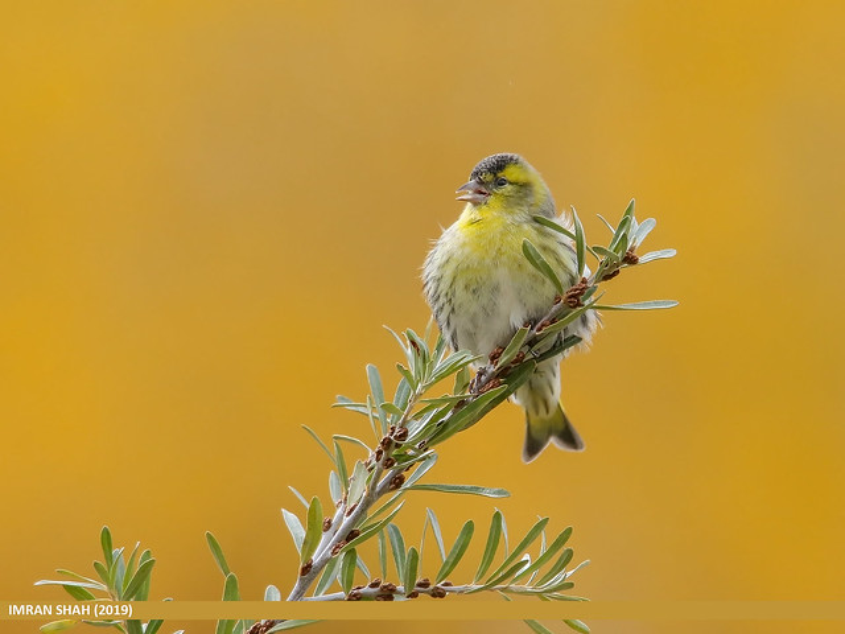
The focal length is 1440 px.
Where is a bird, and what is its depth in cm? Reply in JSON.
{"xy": [507, 283], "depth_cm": 51.2}
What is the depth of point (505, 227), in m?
0.527
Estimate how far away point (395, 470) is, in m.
0.344
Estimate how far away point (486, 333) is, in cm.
51.7
